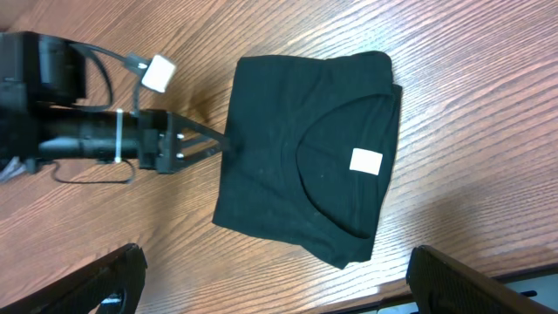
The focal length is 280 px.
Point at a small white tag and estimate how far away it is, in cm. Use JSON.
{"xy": [367, 158], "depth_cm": 34.3}
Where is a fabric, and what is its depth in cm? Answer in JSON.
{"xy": [315, 108], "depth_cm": 35.2}
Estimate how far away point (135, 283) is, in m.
0.090
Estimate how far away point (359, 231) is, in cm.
35.0
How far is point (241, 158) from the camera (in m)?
0.391
